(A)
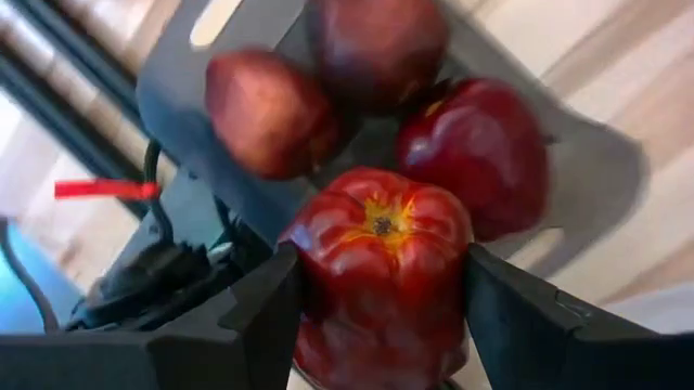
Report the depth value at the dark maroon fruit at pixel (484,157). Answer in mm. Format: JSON {"value_mm": 152}
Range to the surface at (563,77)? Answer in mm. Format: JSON {"value_mm": 203}
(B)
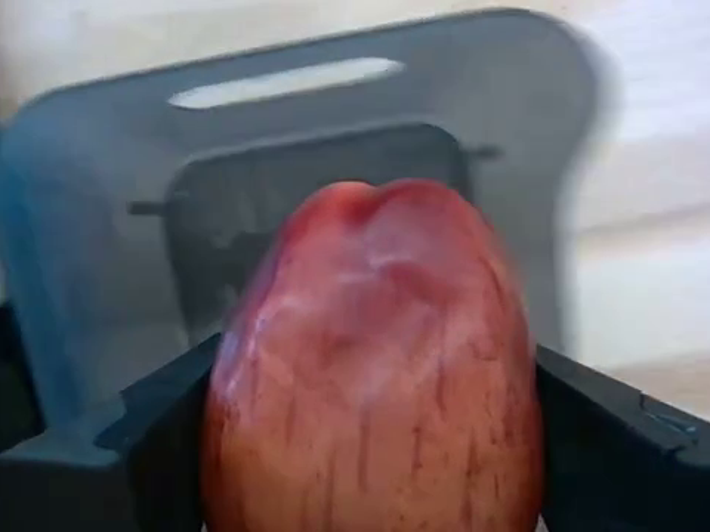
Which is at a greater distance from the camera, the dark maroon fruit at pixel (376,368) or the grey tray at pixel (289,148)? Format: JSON {"value": "grey tray"}
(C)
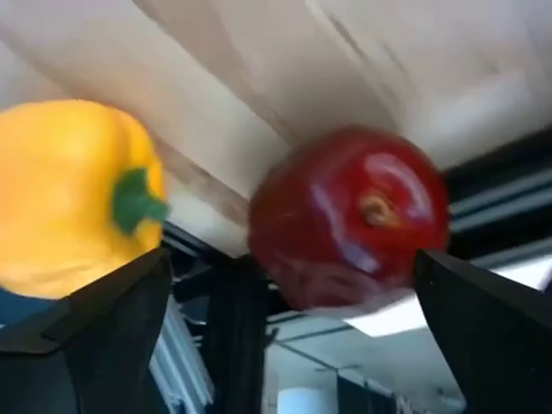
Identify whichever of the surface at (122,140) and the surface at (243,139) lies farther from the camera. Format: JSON {"value": "surface at (243,139)"}
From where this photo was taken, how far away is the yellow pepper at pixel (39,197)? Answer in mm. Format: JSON {"value_mm": 125}
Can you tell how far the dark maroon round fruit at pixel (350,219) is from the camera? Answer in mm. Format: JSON {"value_mm": 133}
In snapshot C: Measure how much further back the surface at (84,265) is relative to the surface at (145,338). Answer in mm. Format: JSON {"value_mm": 48}
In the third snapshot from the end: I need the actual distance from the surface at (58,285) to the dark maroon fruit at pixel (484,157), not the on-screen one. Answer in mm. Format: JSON {"value_mm": 382}
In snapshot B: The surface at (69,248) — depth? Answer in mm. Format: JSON {"value_mm": 169}
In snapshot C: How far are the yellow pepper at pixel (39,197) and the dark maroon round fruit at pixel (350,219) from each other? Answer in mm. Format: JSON {"value_mm": 107}
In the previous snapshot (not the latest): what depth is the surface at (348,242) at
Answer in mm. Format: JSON {"value_mm": 83}
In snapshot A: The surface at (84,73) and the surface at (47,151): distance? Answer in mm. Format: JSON {"value_mm": 80}
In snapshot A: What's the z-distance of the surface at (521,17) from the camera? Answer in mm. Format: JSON {"value_mm": 199}
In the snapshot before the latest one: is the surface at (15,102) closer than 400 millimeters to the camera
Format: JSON {"value": true}
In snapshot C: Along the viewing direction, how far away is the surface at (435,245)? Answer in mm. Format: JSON {"value_mm": 140}
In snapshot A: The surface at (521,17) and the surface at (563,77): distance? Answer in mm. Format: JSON {"value_mm": 42}
